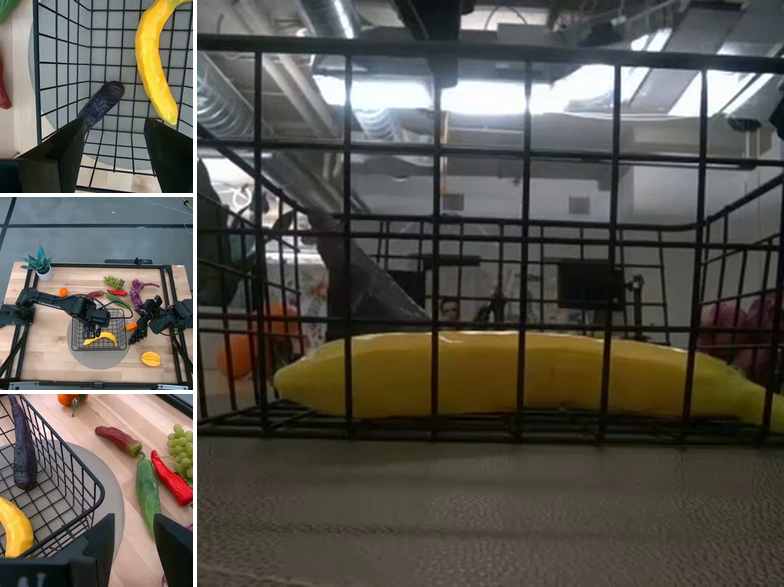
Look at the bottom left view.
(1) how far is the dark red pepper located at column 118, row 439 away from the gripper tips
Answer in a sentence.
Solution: The Euclidean distance from the gripper fingertips to the dark red pepper located at column 118, row 439 is 30.1 centimetres.
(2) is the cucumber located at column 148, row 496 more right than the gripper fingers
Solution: Yes
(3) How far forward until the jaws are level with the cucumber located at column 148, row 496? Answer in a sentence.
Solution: The approach-axis offset between the TCP and the cucumber located at column 148, row 496 is 18.3 centimetres.
